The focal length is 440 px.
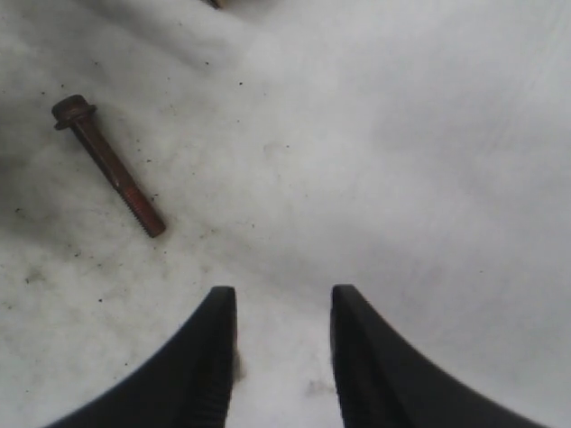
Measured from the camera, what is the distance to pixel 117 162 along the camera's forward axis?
0.21m

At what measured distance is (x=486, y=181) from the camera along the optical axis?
0.23 metres

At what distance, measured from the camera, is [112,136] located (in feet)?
0.71

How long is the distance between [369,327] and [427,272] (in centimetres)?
15.2

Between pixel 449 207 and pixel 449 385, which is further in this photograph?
pixel 449 207

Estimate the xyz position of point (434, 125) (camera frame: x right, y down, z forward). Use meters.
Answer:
(0.075, -0.044, 0.220)

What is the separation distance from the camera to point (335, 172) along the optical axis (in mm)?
223

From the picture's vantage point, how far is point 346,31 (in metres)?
0.21

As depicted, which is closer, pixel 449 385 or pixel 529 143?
pixel 449 385

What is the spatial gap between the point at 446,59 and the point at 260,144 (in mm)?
101

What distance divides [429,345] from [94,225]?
0.612 feet

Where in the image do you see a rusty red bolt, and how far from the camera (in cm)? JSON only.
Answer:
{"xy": [108, 164], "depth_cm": 20.8}

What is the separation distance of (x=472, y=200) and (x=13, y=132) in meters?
0.23

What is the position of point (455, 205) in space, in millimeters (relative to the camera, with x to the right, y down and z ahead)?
(87, -4, 228)

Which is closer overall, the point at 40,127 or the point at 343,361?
the point at 343,361

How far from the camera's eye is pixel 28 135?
215 millimetres

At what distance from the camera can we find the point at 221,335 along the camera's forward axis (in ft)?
0.30

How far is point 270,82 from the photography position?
0.701 ft
